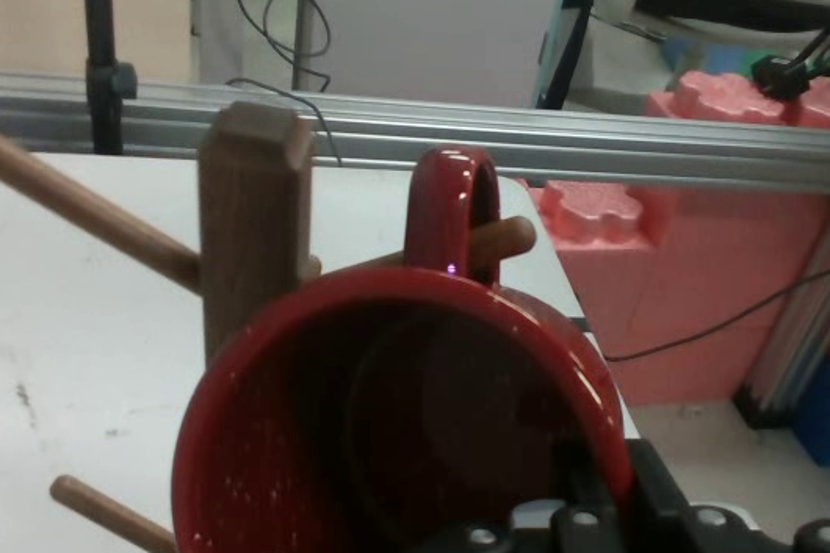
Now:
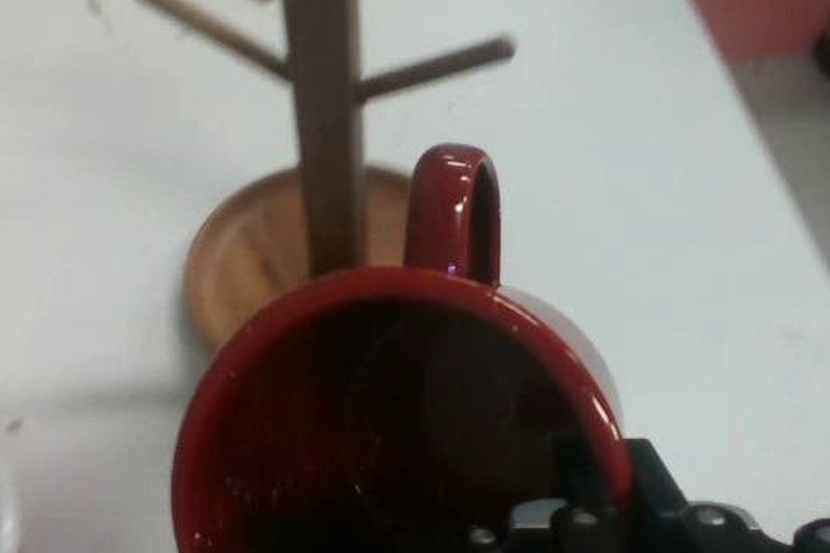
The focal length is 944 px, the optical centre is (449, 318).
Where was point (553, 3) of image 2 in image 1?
hidden
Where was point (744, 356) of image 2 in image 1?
out of view
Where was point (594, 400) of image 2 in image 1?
moved
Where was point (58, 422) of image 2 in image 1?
out of view
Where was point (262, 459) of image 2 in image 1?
moved
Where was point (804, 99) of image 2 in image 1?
[728, 445]
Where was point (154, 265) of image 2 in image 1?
out of view
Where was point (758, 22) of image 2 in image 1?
[682, 370]
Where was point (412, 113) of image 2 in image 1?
hidden
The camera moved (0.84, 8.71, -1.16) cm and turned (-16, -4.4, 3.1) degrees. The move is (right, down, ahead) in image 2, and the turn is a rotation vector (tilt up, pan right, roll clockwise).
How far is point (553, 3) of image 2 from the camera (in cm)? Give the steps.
Match in image 1: hidden, so can't triangulate
Depth ~ 60.8 cm
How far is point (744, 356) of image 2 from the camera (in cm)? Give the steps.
Match in image 1: out of view, so can't triangulate
Depth ~ 46.2 cm
